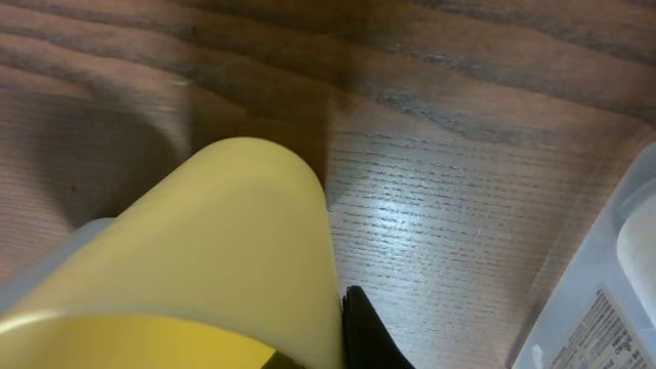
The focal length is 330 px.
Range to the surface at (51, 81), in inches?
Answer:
I'd estimate 4.8 in.
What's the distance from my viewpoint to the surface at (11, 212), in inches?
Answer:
It's about 6.5 in away.
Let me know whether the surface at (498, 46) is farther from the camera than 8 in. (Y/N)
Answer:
N
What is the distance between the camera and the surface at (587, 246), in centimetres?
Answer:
That's 13.6 cm.
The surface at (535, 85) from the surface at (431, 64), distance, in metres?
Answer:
Looks like 0.033 m.
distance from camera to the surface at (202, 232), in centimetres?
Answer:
Roughly 7.3 cm.
